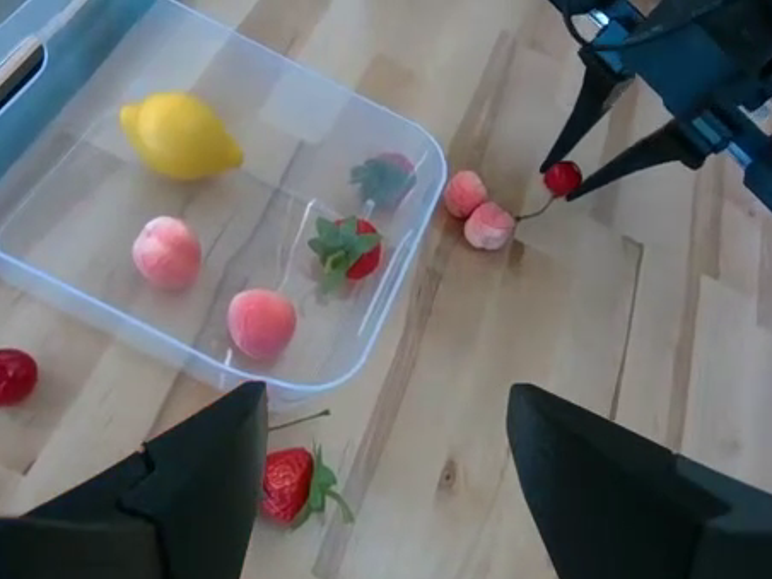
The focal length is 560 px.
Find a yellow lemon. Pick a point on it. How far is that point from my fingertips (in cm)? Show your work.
Where the fingertips would meet: pixel (390, 407), depth ≈ 11.0 cm
Yellow lemon: pixel (183, 134), depth ≈ 27.5 cm
Ahead = object depth - fingertip depth = 27.5 - 11.0 = 16.5 cm
Right of the fingertips ≈ -8.8 cm
Down from the fingertips ≈ -10.7 cm
Total distance = sqrt(ahead^2 + right^2 + down^2) = sqrt(16.5^2 + (-8.8)^2 + (-10.7)^2) = 21.5 cm
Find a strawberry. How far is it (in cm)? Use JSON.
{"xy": [287, 484], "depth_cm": 23.1}
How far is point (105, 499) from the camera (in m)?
0.062
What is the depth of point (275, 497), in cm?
23.1
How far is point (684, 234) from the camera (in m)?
0.379
